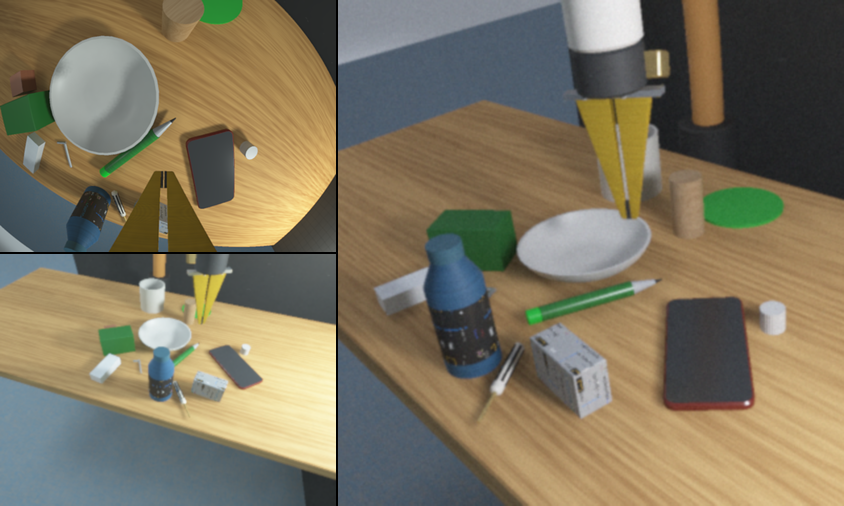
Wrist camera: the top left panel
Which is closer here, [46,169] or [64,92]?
[64,92]

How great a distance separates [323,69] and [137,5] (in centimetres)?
37.2

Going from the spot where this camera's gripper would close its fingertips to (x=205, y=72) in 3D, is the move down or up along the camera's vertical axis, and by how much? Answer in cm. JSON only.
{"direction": "up", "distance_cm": 10.8}

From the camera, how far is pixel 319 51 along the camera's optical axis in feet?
1.10

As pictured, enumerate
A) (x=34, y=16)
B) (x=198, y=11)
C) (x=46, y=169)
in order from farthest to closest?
(x=46, y=169) > (x=34, y=16) > (x=198, y=11)

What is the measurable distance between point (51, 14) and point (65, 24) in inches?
1.68

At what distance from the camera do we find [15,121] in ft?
0.44

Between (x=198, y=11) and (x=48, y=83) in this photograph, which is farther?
(x=48, y=83)

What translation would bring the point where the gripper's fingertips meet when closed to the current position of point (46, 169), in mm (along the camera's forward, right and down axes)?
(96, -228, 45)

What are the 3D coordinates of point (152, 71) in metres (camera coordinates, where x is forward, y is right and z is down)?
(0.154, -0.016, -0.057)

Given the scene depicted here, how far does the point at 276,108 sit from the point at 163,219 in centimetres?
25.4

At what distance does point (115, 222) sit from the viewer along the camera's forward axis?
10.32 inches

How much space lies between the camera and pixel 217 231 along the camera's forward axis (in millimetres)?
290

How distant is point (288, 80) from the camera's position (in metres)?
0.19

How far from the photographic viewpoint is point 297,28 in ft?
0.53

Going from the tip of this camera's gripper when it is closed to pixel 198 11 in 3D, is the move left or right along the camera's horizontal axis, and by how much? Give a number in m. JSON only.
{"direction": "right", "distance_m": 0.029}

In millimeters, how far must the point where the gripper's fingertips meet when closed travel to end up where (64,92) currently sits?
165

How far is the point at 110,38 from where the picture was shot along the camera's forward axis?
0.456 ft

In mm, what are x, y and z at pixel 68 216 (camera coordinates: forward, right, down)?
(1154, -1030, 942)

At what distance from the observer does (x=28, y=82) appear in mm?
154

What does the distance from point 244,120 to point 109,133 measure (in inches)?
7.61

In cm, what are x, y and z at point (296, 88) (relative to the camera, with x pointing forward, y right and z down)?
(19.5, 22.7, -6.7)

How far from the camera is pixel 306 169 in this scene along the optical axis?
256 mm

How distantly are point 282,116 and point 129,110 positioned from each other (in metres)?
0.25

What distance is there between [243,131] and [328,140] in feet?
1.02

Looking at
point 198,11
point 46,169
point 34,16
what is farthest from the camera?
point 46,169
